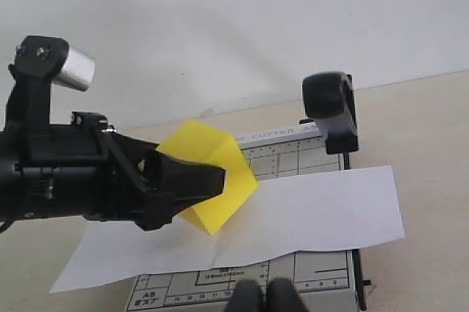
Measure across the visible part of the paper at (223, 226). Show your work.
Actual span ≈ 29.2 cm
Endpoints: (77, 249), (397, 201)
Apparent span = sqrt((397 - 77)^2 + (249 - 201)^2) = 324 px
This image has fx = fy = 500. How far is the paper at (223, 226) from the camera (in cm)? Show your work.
Depth = focal length * actual span / apparent span = 500 * 29.2 / 324 = 45.1 cm
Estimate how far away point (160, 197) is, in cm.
32.8
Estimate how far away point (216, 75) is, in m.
0.664
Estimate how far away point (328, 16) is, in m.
0.600
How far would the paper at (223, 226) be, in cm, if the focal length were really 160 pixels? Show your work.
Depth = focal length * actual span / apparent span = 160 * 29.2 / 324 = 14.4 cm
